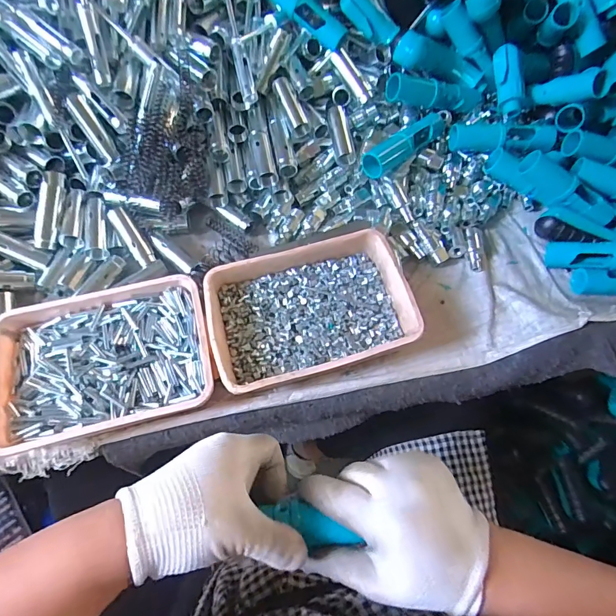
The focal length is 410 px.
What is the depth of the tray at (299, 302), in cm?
42.6
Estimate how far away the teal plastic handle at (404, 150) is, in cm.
48.2
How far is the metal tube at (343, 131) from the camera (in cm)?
48.6
